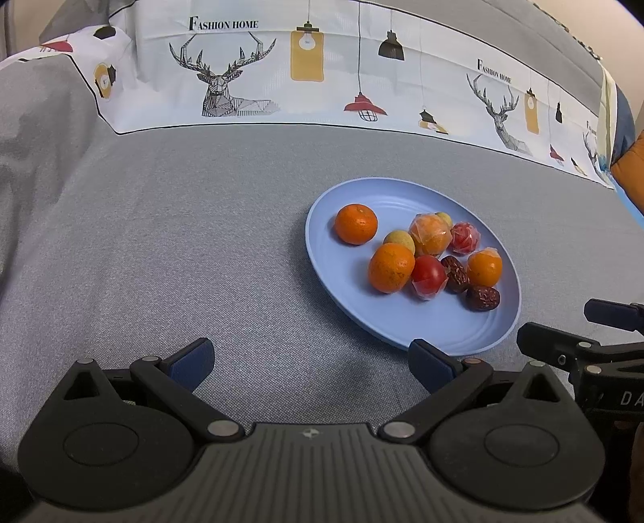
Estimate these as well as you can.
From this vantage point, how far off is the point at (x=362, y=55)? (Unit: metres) 0.457 metres
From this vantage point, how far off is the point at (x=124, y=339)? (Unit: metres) 0.171 metres
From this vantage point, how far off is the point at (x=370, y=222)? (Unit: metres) 0.248 metres
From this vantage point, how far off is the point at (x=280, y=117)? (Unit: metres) 0.421 metres
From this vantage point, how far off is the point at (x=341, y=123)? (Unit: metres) 0.436 metres
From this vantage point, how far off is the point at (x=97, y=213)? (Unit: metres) 0.242 metres
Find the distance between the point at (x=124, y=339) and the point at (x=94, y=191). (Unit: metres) 0.200 metres
